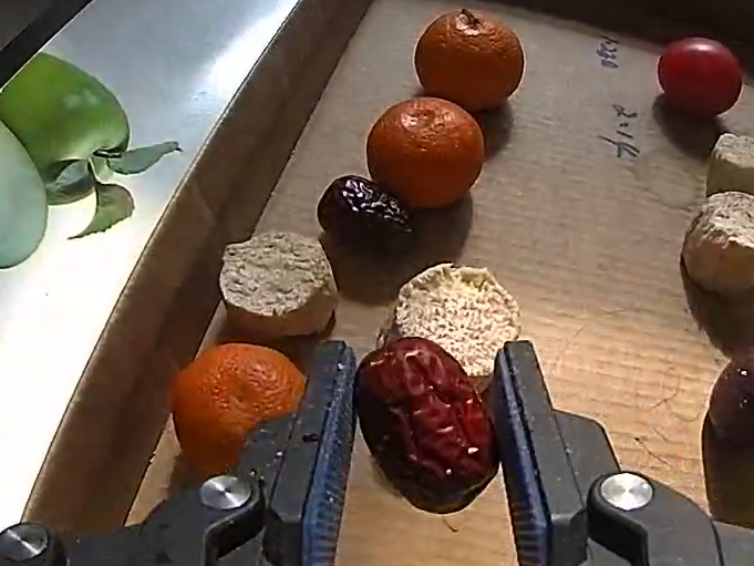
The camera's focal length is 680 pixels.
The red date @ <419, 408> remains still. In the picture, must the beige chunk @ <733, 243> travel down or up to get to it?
Down
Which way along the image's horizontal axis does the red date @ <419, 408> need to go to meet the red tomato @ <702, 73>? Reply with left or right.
Right
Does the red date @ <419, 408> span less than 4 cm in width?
Yep
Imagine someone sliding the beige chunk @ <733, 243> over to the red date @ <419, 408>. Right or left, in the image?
Left
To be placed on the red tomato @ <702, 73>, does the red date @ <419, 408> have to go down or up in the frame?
Up
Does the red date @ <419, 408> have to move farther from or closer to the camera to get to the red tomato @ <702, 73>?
Farther
